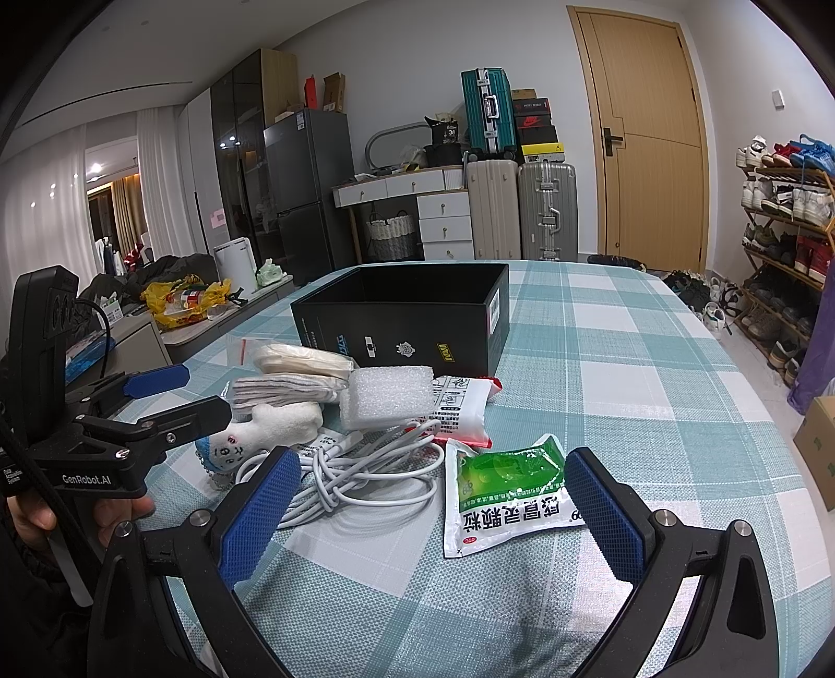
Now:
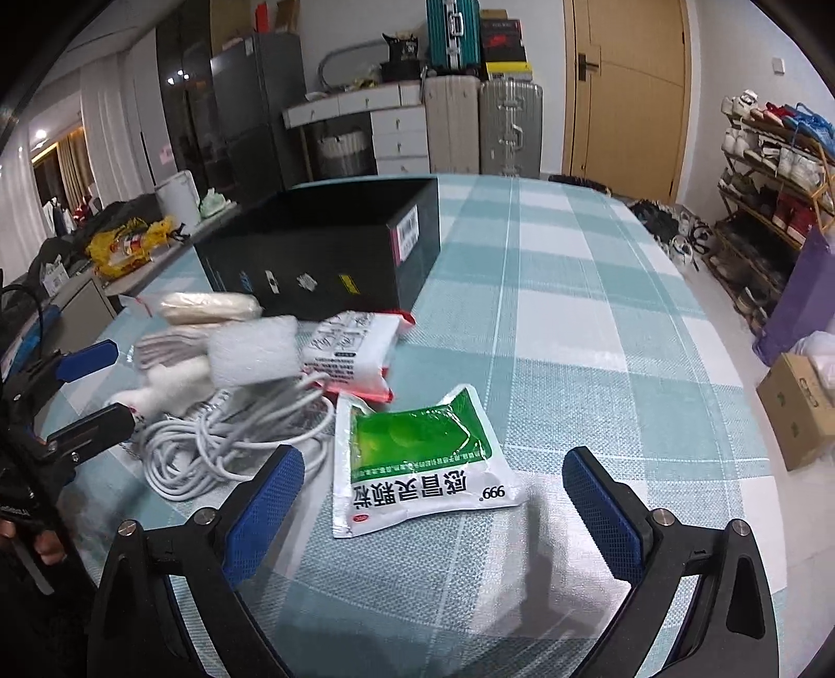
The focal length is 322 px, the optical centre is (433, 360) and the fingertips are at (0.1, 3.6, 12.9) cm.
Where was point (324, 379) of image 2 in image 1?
[435, 427]
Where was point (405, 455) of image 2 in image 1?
[510, 486]
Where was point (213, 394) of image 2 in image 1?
[315, 438]
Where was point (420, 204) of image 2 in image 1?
[500, 287]
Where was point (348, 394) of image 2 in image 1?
[455, 440]
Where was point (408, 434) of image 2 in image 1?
[510, 469]
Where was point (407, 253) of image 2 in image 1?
[493, 329]
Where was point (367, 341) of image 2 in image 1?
[467, 399]
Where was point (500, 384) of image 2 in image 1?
[574, 435]
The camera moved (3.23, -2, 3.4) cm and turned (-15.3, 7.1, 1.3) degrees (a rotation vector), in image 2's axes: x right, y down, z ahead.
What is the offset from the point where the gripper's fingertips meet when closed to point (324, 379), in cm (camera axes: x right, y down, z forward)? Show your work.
Same point in image 1: (435, 427)
Lens distortion: small
With the camera's turn undone = (435, 427) rotated by (15.3, -7.1, -1.3) degrees = (396, 340)
Disparity in x = 396 - 324 = 72 px
Pixels from centre = 396 - 433 = -37 px
Depth = (focal length * move right - pixels from centre * move ahead) / disparity = (322 * 3.23 - (-37) * 3.4) / 72 = (1040.06 - (-125.8)) / 72 = 1165.86 / 72 = 16.2 cm
Right of the camera ~ -5.7 cm
Down from the camera ~ 1.0 cm
From the fingertips = (right, down, depth) - fingertips = (-5.7, 1.0, 16.2) - (0.1, 3.6, 12.9) = (-5.8, -2.6, 3.3) cm
If I closed now, would that point be between the fingertips? no
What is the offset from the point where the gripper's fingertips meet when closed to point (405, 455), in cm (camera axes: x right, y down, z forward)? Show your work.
Same point in image 1: (510, 486)
Lens distortion: too large to triangulate
Estimated depth ~ 13.3 cm
Right of the camera ~ -1.2 cm
Down from the camera ~ 4.1 cm
From the fingertips = (right, down, depth) - fingertips = (-1.2, 4.1, 13.3) - (0.1, 3.6, 12.9) = (-1.3, 0.5, 0.4) cm
If I closed now, would that point be between the fingertips? yes
